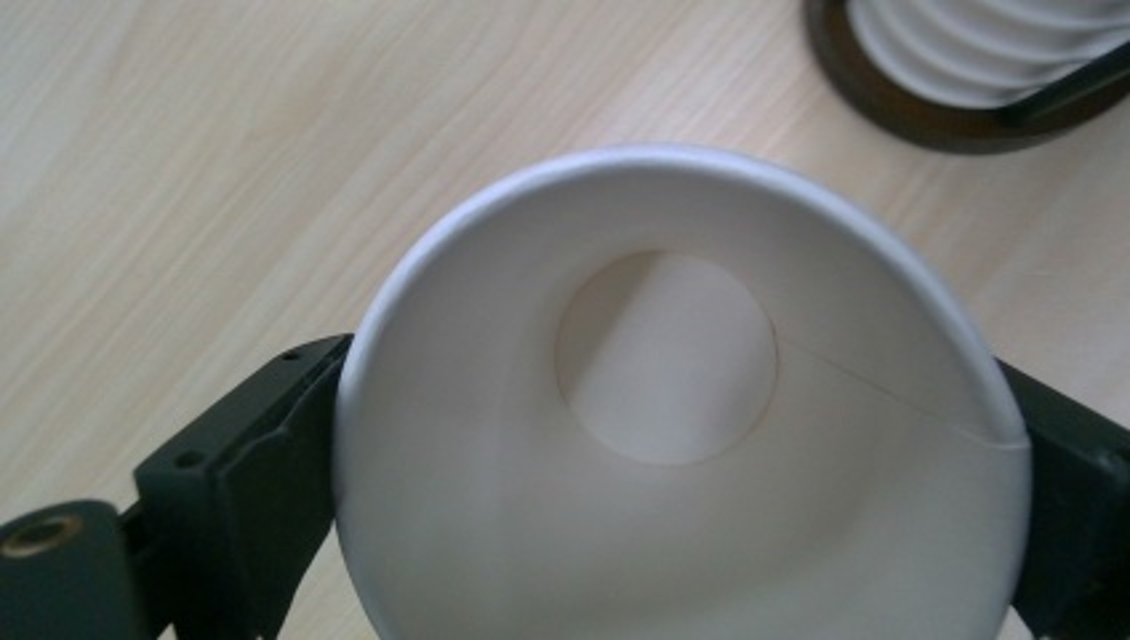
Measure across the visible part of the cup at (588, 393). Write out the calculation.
Actual size ≈ 7.4 cm
Opposite edges: (339, 393), (1008, 393)
Size in the image = 1008 - 339 = 669 px
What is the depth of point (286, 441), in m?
0.063
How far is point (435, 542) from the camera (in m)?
0.082
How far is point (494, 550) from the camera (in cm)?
9.0
